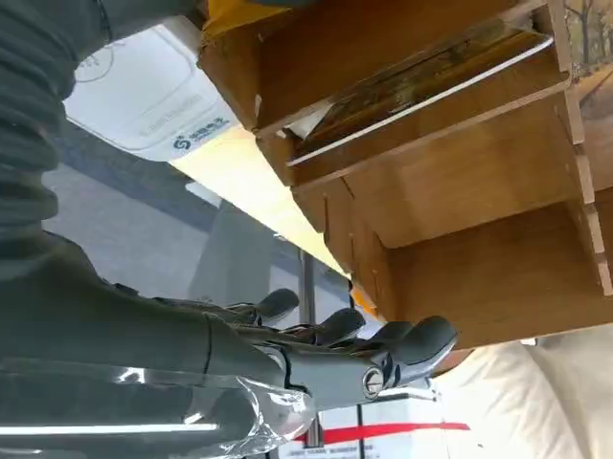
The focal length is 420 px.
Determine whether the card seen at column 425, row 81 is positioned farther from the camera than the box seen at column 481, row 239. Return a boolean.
false
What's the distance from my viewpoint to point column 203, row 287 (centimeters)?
approx. 136.0cm
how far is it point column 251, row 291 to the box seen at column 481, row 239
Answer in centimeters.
approx. 118.7cm
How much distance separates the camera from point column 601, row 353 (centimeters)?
approx. 59.9cm
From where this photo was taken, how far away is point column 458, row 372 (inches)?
approx. 23.3in
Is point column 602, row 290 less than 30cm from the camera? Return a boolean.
true
